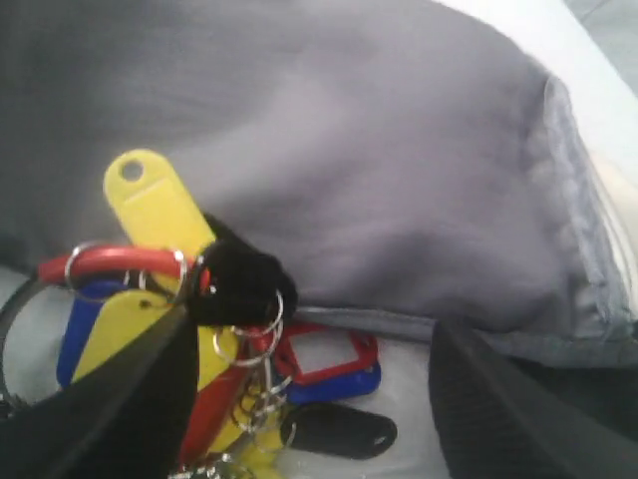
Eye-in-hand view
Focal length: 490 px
the red key tag seen at (313,353) approach depth from fingertips ... 0.058 meters
the red key tag seen at (313,353) up/down offset (gripper frame) ... 0.043 meters down
